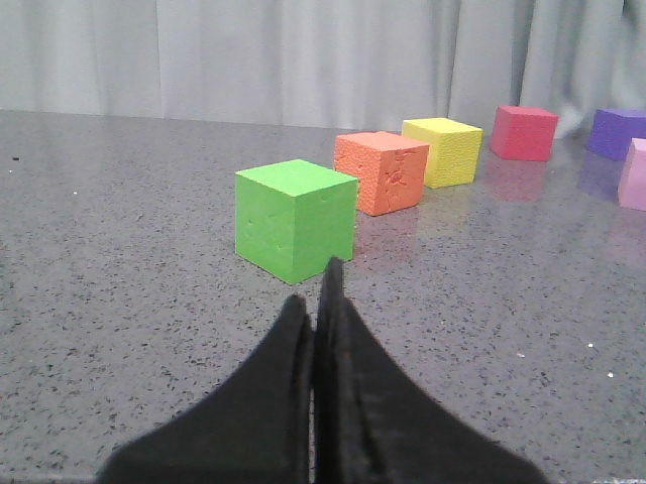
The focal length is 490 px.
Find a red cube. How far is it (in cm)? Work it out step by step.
Location: (523, 130)
Opposite edges: (494, 128), (552, 139)
Apparent size = √((552 − 494)² + (139 − 128)²) = 59 px
Physical size ≈ 7.4 cm
Distance from the camera = focal length × physical size ÷ apparent size = 490 × 7.4 ÷ 59 = 61.5 cm
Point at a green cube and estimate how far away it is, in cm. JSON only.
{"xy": [297, 204], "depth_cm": 29.8}
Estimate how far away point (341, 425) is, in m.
0.07
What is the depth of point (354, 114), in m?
0.77
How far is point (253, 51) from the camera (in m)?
0.72
